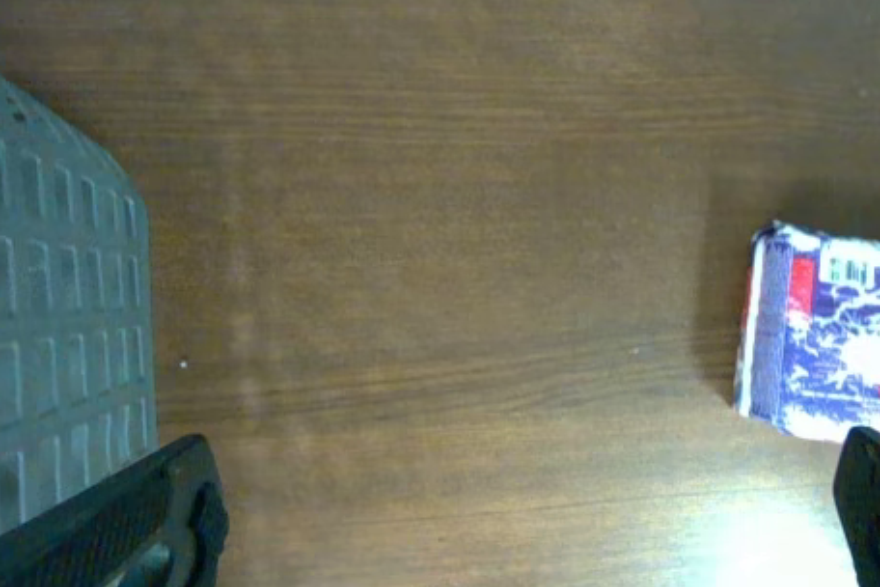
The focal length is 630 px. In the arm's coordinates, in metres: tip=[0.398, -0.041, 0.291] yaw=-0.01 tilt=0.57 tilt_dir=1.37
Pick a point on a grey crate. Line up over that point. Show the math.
Grey crate: pixel (35, 418)
Going straight down, the gripper lands at: (469, 348)
Offset right in the picture ≈ -0.163 m
Offset up in the picture ≈ -0.018 m
Picture right, in the arm's axes = (cos(yaw), sin(yaw)) = (cos(-0.01), sin(-0.01)) = (1.000, -0.010)
Picture up, in the arm's axes = (-sin(yaw), cos(yaw)) = (0.010, 1.000)
Move = offset right · picture right + offset up · picture up = -0.163 · (1.000, -0.010) + (-0.018) · (0.010, 1.000) = (-0.163, -0.016) m
Target = tip + move = (0.398, -0.041) + (-0.163, -0.016) = (0.235, -0.057) m
Length of the move = √((-0.163)² + (-0.016)²) = 0.164 m
Lined up already (within 0.02 m)? 0.164 ≥ 0.02, so no
